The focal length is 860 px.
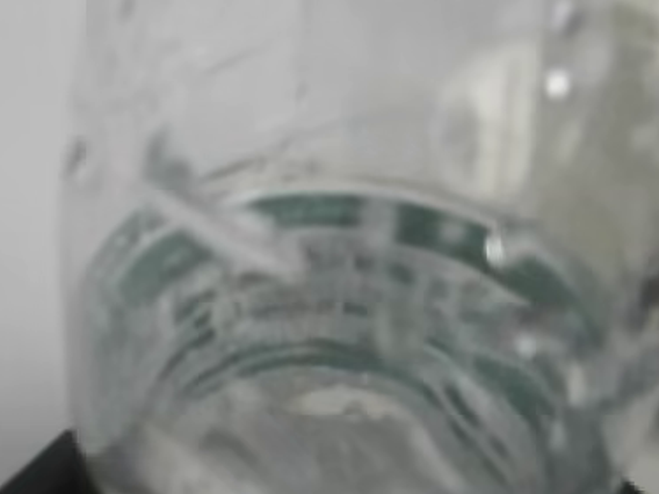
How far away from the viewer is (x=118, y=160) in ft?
0.837

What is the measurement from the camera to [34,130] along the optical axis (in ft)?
0.871

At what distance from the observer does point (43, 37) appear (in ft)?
1.041

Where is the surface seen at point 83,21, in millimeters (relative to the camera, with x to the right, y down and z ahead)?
(-95, -87, 334)

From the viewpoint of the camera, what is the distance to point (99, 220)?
232 mm

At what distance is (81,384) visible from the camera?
7.42 inches

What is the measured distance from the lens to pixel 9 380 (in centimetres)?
18.5

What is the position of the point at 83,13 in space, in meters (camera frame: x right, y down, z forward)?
(-0.097, -0.092, 0.340)

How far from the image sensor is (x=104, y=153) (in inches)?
10.18

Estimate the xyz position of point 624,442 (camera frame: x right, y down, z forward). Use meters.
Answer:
(0.070, 0.046, 0.208)

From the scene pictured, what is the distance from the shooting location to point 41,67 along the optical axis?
299mm

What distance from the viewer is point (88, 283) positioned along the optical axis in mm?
212
